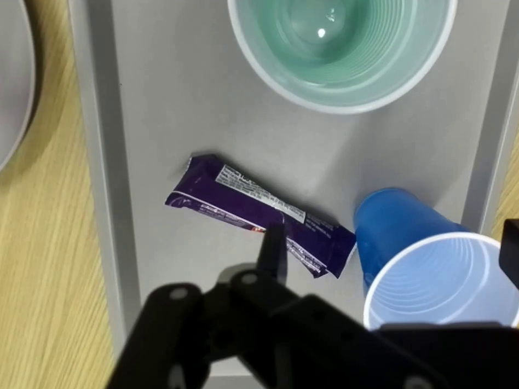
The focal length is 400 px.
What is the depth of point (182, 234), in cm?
31.7
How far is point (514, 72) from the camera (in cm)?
28.3
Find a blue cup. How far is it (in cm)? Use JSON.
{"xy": [403, 218], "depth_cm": 25.4}
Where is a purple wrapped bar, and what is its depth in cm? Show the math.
Pixel: (250, 202)
Edge pixels: (182, 176), (348, 257)
Size in the image = √((348 - 182)² + (257 - 176)²) = 185 px
True size ≈ 14.1 cm
Depth = focal length × true size / size in the image = 400 × 14.1 / 185 = 30.5 cm
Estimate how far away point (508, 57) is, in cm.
28.5
